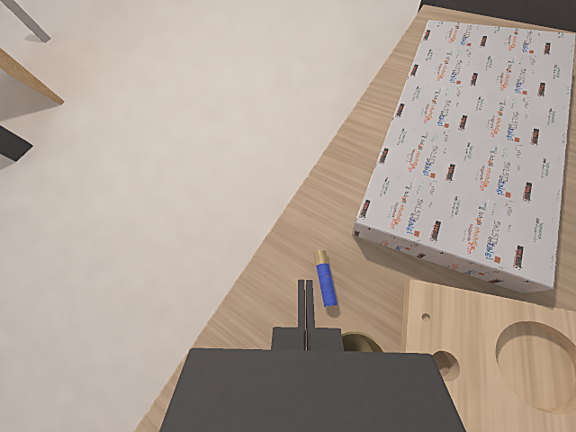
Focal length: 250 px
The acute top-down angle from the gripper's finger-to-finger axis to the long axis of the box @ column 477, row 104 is 67°.
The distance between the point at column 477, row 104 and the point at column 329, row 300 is 20.7 centimeters.
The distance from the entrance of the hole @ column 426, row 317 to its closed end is 0.3 centimeters.
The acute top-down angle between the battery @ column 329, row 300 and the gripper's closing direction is 80°.
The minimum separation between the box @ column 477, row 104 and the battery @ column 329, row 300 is 2.7 centimeters.
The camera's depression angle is 66°.
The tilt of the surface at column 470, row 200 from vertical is 90°.
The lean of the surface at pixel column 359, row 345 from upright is 89°.
